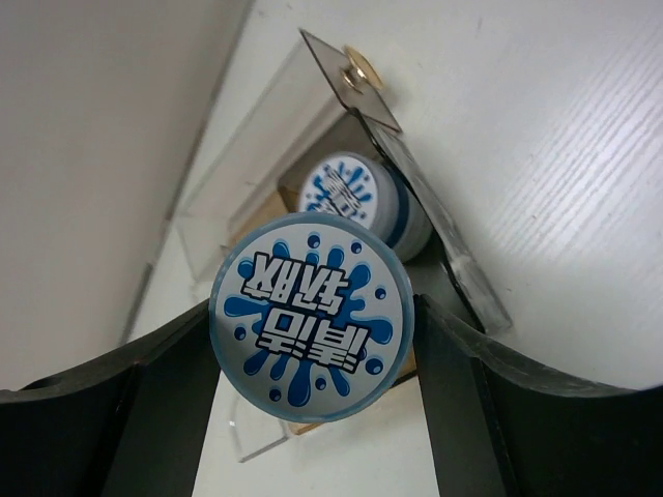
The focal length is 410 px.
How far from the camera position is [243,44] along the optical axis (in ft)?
1.490

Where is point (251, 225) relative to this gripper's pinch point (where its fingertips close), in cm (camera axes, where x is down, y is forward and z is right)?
(-4.1, 18.4, -6.2)

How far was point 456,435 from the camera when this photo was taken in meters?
0.091

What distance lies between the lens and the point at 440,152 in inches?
11.17

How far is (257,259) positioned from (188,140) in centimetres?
46.0

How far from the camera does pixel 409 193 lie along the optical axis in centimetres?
23.9

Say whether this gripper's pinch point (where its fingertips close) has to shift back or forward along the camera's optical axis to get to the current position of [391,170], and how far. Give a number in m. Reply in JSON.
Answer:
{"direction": "forward", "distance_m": 0.089}

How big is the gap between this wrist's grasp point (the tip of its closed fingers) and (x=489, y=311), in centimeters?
13.1

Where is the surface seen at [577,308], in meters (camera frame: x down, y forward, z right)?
(0.031, 0.224, 0.135)

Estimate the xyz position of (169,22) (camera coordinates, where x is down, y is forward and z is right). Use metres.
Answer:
(-0.243, 0.430, -0.174)

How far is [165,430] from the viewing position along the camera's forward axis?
0.090 m

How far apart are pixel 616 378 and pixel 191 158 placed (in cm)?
51.0

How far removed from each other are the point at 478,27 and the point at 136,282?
1.853 feet

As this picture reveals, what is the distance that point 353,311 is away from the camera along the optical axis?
0.388ft

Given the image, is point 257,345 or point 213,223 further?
point 213,223

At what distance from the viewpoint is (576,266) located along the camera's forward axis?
0.738 feet

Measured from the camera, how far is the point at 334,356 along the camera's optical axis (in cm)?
11.9

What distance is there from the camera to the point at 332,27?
0.360 metres

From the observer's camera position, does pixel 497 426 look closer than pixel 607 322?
Yes

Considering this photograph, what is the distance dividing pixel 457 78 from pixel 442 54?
0.023m

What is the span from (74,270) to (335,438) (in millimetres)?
426

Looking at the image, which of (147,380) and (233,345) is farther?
(233,345)

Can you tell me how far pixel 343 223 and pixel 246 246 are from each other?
0.030 meters

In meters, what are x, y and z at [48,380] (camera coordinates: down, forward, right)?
(0.025, 0.077, -0.054)

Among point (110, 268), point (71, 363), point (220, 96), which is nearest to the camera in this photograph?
point (220, 96)

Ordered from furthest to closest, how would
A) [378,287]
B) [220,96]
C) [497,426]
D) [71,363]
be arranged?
[71,363]
[220,96]
[378,287]
[497,426]

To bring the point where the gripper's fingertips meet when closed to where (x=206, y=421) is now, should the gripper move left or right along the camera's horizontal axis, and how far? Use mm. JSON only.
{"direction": "left", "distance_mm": 32}
